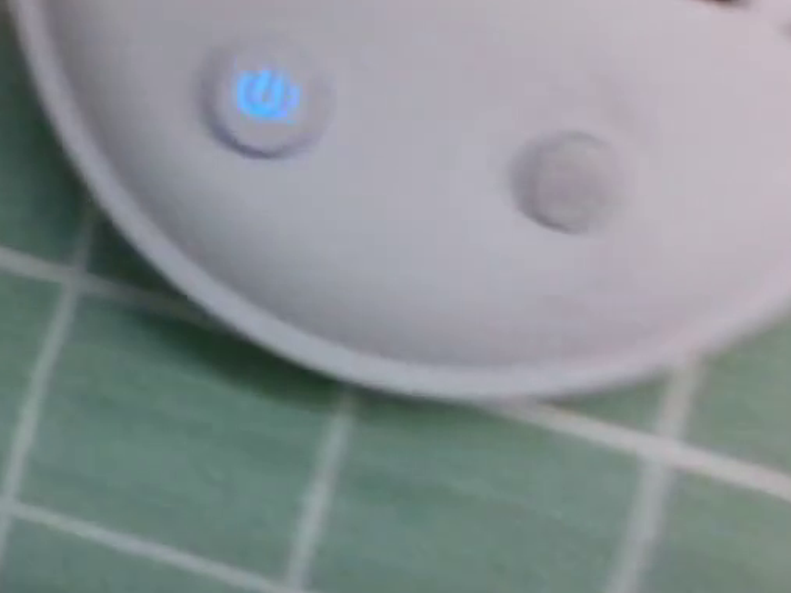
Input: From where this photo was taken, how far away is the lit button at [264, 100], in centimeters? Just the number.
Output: 19.4
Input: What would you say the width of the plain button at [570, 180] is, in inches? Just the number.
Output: 0.5
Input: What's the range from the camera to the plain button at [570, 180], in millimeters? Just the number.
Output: 190
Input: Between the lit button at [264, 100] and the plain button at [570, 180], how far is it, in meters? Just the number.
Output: 0.043
